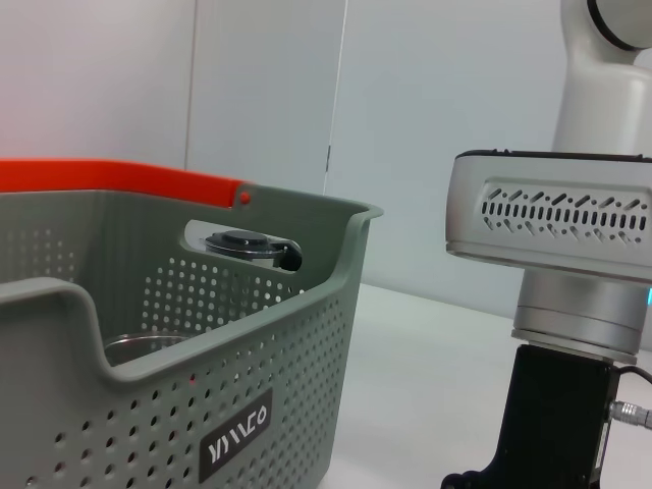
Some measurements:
1. please estimate depth for the point at 226,239
(in inches) A rough figure will do. Spell it out.
Twenty-five inches
2. Camera-to-point at 351,82 range (inches)? A rough figure will do. Spell it out.
Thirty-eight inches
3. Compute the depth of the point at 340,236 in camera coordinates. (in inches) A rough figure will do. Spell it out.
Seventeen inches
4. How much distance separates the camera from the point at 65,265 (inches)? A rough figure will do. Spell it out.
Nineteen inches
5. Depth to the point at 608,288, please. (in inches) A rough figure will do. Spell it out.
Twelve inches
6. am i right that the point at 645,53 is further from camera than the point at 181,253
Return a boolean.
True
7. Measure how far the point at 351,82 and the point at 645,53 are from each other. (in inches) A rough figure will do. Spell it out.
Sixteen inches
8. Not the pixel distance, the real one: how far is the point at 65,265 from the point at 181,253 (inches)? A rough figure will do. Spell it out.
Three inches
